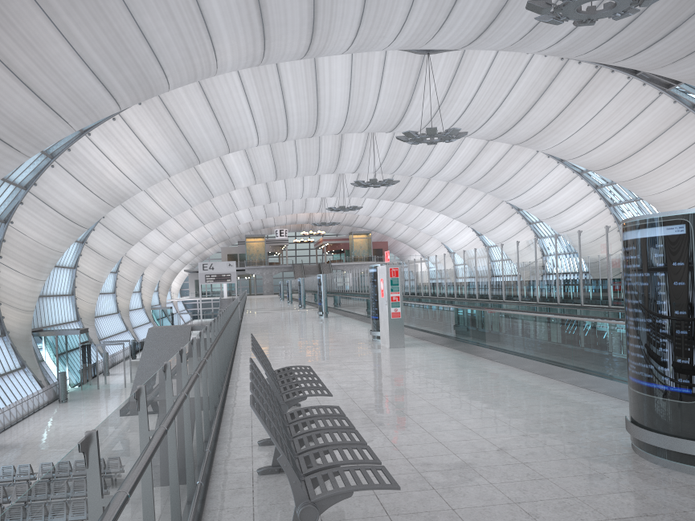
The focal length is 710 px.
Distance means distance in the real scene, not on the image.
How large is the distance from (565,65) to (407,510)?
41.5 metres

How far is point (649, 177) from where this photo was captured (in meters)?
49.3

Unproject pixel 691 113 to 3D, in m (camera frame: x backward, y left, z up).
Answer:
(-43.86, -21.35, 9.12)

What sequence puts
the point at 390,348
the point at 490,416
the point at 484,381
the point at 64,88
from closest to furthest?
the point at 490,416
the point at 484,381
the point at 390,348
the point at 64,88

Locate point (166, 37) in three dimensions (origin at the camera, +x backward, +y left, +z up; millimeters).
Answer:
(-25506, 6362, 7864)

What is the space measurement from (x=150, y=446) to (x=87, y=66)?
24.9 meters

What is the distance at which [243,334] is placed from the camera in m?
22.3

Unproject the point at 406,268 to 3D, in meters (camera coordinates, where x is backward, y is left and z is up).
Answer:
(-26.13, -2.19, -0.30)

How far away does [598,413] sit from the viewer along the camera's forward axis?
7.29 meters

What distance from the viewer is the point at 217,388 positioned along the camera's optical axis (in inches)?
344

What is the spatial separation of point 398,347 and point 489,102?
32.6 m

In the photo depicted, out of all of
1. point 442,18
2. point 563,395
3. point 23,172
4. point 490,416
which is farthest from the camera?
point 23,172

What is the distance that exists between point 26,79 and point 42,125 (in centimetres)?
279

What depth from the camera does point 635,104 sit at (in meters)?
44.1

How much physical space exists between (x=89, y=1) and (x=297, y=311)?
20.1 m

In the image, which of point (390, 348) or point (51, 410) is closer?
point (390, 348)

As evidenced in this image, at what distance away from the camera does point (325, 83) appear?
4173 cm

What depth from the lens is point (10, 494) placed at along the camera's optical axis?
2351 centimetres

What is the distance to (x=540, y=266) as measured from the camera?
1412cm

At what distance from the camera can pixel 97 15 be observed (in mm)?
23413

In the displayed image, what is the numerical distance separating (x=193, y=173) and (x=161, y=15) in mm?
35669

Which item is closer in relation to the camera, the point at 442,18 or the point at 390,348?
the point at 390,348

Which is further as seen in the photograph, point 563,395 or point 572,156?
point 572,156
